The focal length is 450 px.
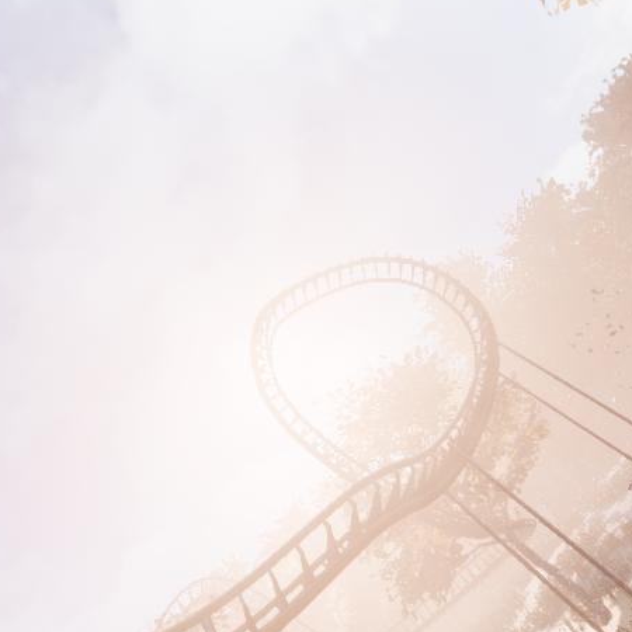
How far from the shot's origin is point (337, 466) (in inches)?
1005

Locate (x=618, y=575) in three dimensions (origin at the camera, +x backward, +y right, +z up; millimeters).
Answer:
(-28942, 19435, -16417)

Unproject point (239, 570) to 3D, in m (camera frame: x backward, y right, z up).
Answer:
(-71.17, -10.93, -37.39)

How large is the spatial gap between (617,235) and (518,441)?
51.7 meters

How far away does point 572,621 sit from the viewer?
29.5m

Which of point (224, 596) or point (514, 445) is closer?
point (224, 596)

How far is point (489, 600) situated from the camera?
6355cm

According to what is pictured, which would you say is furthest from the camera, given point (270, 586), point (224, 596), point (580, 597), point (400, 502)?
point (270, 586)

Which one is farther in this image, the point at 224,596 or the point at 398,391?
the point at 398,391

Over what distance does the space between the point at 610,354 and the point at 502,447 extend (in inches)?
1487

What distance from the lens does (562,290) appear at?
61541 millimetres

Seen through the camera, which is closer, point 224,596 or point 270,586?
point 224,596

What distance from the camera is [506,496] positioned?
3417cm

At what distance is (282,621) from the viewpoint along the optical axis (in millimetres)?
12226

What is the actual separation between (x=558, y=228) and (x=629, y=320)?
66.7ft

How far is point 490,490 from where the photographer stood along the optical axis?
116 feet

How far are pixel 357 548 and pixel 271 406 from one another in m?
12.8

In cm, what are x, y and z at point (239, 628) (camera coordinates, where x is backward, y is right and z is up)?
(-1319, -200, -842)

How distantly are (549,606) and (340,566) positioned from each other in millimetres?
29170

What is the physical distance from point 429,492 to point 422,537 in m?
12.3

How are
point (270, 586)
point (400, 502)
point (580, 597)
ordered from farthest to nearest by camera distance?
point (270, 586)
point (580, 597)
point (400, 502)

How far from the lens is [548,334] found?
6254cm

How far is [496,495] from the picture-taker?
34337mm
